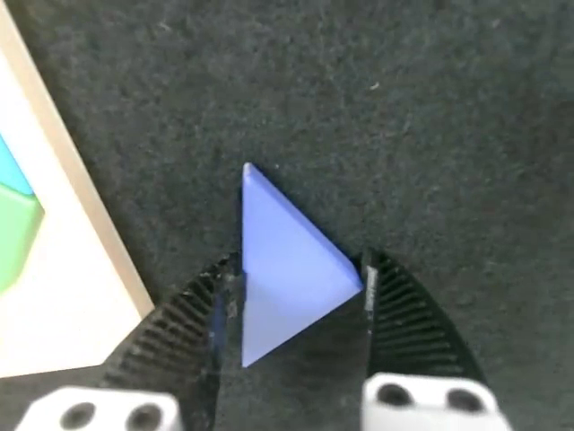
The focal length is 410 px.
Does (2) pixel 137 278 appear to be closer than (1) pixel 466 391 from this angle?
No

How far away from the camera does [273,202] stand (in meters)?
0.10

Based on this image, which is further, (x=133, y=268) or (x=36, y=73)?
(x=133, y=268)

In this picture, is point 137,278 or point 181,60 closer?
point 181,60

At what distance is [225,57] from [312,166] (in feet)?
0.11

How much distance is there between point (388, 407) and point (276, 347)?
59 millimetres

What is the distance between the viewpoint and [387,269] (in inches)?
4.27

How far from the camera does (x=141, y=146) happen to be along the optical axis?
0.10 m

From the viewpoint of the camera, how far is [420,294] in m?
0.10

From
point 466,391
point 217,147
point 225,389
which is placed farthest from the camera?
point 225,389

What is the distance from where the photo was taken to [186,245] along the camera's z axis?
0.370 ft

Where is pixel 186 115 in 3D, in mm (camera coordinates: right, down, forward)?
(-22, -22, 96)

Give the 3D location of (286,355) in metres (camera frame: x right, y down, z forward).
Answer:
(0.002, 0.047, 0.130)

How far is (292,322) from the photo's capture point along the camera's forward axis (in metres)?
0.12

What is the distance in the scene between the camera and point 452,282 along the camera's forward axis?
0.379 feet

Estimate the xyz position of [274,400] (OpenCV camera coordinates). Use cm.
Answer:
(-0.2, 6.5, 14.0)

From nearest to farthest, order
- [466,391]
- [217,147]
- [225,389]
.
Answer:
[466,391], [217,147], [225,389]

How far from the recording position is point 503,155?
98mm

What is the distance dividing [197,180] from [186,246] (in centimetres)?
2.0

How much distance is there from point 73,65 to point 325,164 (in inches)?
2.42

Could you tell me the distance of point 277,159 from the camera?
3.95 inches

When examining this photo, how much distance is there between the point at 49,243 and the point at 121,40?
5.8 cm
